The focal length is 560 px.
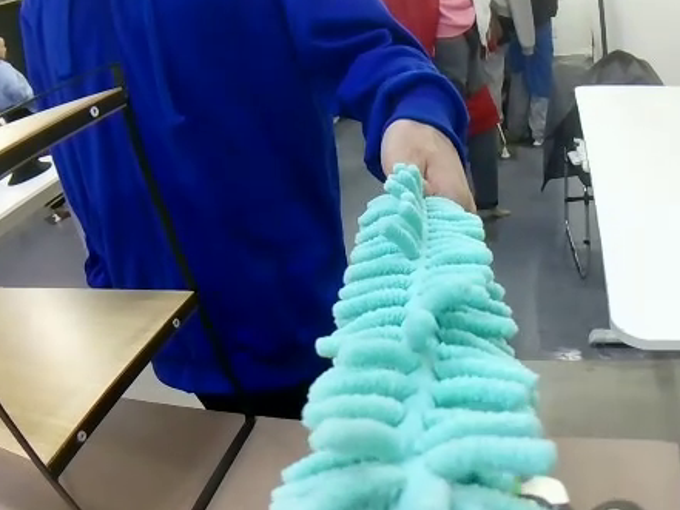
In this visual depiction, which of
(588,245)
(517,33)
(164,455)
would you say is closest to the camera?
(164,455)

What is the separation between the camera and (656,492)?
354 millimetres

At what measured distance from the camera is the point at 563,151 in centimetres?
215.5

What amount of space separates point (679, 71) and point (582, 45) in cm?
164.8

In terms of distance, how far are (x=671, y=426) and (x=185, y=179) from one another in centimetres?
139.3

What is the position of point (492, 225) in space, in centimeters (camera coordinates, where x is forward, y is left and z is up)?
(248.5, -69.9, 14.0)

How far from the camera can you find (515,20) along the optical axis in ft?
9.332

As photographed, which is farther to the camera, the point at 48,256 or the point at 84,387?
the point at 48,256

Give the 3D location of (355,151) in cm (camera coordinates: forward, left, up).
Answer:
(388.5, -10.2, 73.2)

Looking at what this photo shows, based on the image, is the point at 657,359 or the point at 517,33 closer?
the point at 657,359

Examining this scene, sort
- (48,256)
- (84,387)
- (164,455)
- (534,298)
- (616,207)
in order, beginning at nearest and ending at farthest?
(84,387) → (164,455) → (616,207) → (534,298) → (48,256)

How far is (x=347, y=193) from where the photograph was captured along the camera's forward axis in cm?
323.5

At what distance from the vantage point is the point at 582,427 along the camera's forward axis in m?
1.377

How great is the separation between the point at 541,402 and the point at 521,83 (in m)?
2.287

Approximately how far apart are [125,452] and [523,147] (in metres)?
3.177

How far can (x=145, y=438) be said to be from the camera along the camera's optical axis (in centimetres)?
55.0

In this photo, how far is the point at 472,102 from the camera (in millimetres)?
2259

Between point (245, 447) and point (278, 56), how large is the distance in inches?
15.94

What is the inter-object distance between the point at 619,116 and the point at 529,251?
1137 mm

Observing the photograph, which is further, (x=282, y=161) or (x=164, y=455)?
(x=282, y=161)

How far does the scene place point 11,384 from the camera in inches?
15.68

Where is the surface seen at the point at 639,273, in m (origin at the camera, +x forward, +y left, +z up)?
(0.609, -0.364, -0.019)

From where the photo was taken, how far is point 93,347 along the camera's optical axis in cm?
41.9
